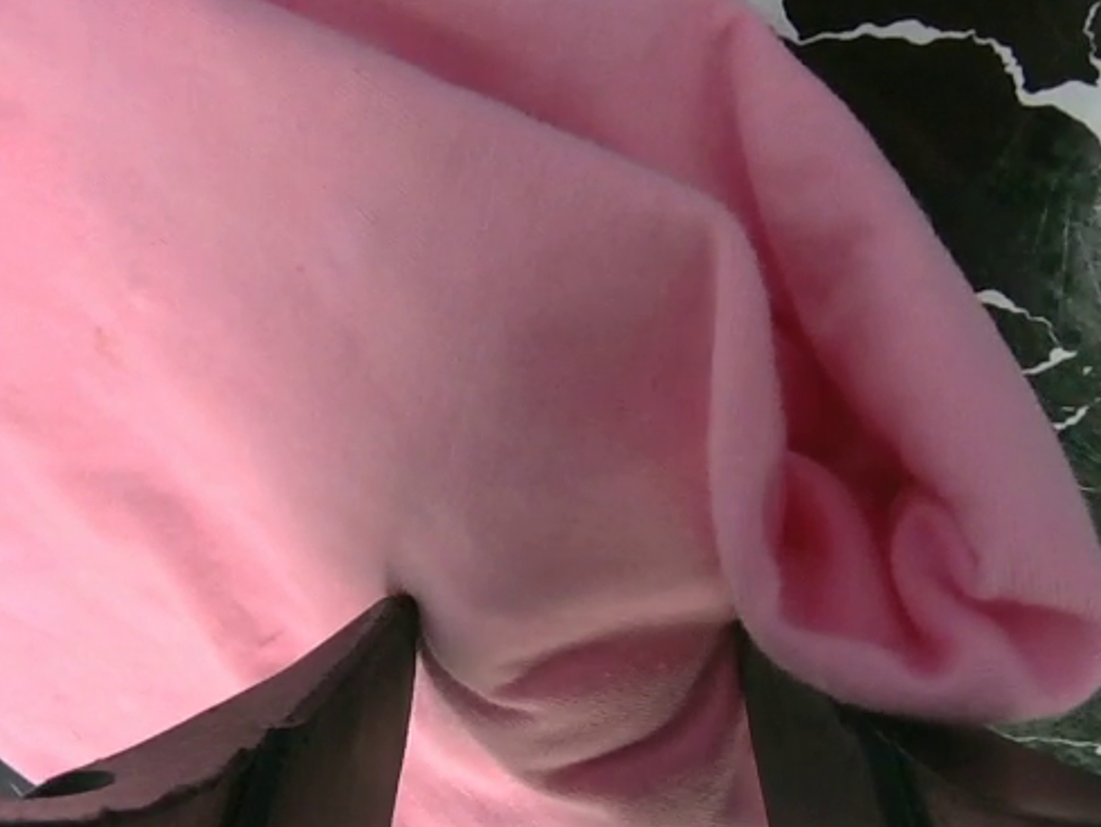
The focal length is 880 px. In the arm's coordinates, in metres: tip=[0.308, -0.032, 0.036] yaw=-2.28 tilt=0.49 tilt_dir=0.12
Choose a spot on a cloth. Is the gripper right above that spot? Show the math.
Cloth: pixel (475, 284)
Where the gripper would land: (576, 620)
Gap right in the picture: about -0.013 m
Gap up in the picture: about 0.058 m
Picture right, in the arm's axes = (cos(yaw), sin(yaw)) = (cos(-2.28), sin(-2.28)) = (-0.651, -0.759)
Picture up, in the arm's axes = (-sin(yaw), cos(yaw)) = (0.759, -0.651)
Move = gap right * picture right + gap up * picture up = -0.013 * (-0.651, -0.759) + 0.058 * (0.759, -0.651) = (0.052, -0.028) m
New position = tip + move = (0.308, -0.032) + (0.052, -0.028) = (0.360, -0.060) m
Distance to move = sqrt(0.052^2 + (-0.028)^2) = 0.059 m
Lined up (within 0.02 m)? 0.059 >= 0.02, so no
